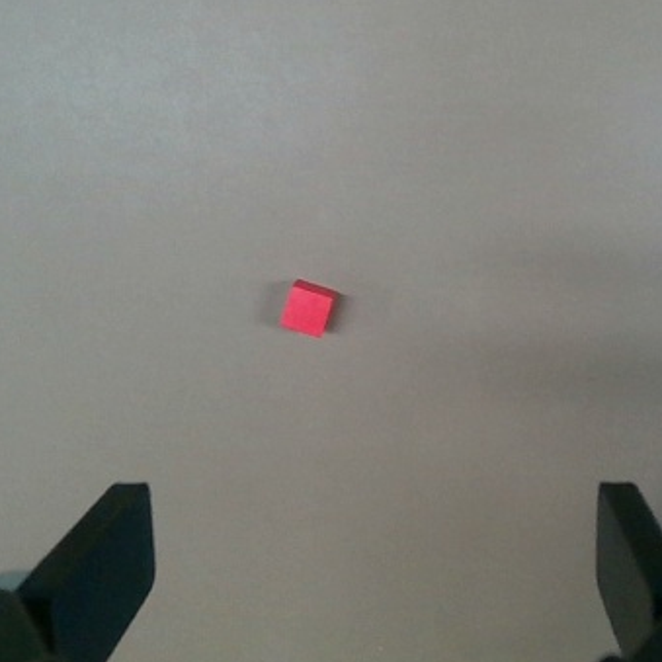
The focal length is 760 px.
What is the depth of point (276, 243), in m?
0.612
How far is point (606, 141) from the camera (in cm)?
61.5
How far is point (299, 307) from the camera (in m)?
0.607
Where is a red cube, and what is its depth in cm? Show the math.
Position in the image: (307, 311)
Edge pixels: (301, 331), (316, 286)
Apparent size = √((316 − 301)² + (331 − 286)²) = 47 px
Actual size ≈ 3.8 cm
Distance from the camera = focal length × actual size / apparent size = 760 × 3.8 / 47 = 61.4 cm
